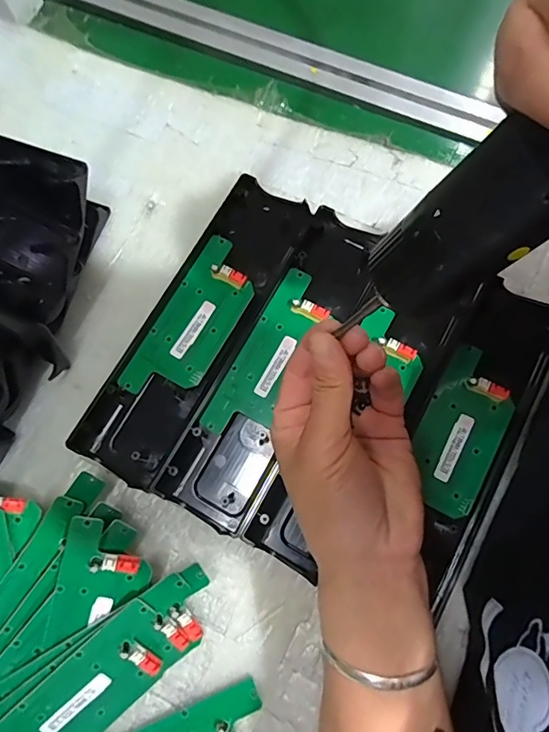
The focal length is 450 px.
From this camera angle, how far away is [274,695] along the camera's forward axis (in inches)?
11.50

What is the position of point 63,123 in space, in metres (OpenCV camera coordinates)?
(-0.190, -0.219, 0.409)

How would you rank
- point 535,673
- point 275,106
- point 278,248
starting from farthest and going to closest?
point 275,106 → point 278,248 → point 535,673

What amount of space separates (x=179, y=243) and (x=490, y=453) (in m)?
0.286

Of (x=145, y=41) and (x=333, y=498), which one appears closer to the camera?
(x=333, y=498)

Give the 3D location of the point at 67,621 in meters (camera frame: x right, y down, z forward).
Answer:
(-0.130, 0.160, 0.285)

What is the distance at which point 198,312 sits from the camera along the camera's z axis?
0.347 metres

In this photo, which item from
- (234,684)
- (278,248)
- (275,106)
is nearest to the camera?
(234,684)

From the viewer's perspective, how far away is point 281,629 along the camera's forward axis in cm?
30.1

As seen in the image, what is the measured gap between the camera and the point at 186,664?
30.0 cm

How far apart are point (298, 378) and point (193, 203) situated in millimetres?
223

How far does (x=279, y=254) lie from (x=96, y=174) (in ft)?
0.581

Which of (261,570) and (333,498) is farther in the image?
(261,570)

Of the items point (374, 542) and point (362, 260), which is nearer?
point (374, 542)

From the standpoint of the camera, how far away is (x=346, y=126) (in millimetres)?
403

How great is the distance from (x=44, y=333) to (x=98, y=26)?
0.336m

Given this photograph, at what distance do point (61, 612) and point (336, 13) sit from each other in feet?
1.812

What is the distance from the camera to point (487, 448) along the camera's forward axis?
315 mm

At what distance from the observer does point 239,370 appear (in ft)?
1.099

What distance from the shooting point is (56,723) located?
280mm

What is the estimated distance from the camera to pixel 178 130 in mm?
398

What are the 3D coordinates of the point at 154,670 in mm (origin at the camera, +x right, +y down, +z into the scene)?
(-75, 189, 282)

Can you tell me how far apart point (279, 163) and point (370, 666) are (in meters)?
0.360
